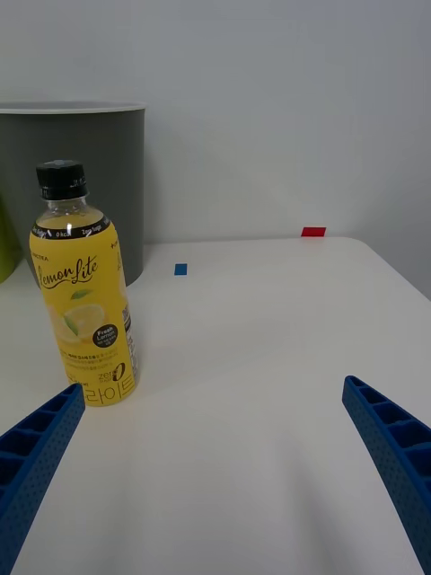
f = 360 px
How wide does the hand have to open to take the bottle at (80, 305)? (in centimetres) Digits only.
6.1

How far away does the bottle at (80, 305) sit from the point where this was shot? (in centimetres) Digits only.
25.7

